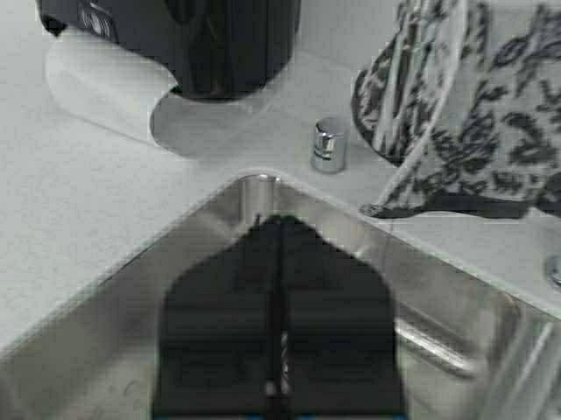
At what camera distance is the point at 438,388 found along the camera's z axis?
507mm

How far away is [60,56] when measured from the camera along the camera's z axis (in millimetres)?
575

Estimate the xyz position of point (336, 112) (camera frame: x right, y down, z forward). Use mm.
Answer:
(32, -90, 596)

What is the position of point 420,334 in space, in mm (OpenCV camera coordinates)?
(105, 126, 513)

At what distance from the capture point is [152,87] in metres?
0.55

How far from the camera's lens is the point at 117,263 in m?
0.51

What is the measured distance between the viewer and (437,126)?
0.36 meters

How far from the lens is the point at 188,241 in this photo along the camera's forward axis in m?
0.60

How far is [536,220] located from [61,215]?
461 millimetres

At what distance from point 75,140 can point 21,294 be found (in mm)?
211

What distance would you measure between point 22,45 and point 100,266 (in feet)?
1.44

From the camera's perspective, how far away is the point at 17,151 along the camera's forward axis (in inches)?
24.02

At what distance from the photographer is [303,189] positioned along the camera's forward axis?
0.59 meters

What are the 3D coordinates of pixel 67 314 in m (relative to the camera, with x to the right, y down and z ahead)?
(-0.206, 0.102, 0.488)

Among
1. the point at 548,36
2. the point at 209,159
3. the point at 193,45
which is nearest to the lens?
the point at 548,36

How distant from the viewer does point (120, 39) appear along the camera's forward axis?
54.8 centimetres

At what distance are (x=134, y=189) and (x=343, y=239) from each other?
8.63 inches

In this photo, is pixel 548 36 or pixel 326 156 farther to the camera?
pixel 326 156

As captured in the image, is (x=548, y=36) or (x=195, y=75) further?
(x=195, y=75)

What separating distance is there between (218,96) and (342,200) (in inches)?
6.37

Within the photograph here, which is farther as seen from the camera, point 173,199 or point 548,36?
point 173,199

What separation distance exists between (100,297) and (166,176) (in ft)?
0.48

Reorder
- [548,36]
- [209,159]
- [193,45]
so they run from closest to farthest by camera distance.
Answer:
[548,36], [193,45], [209,159]
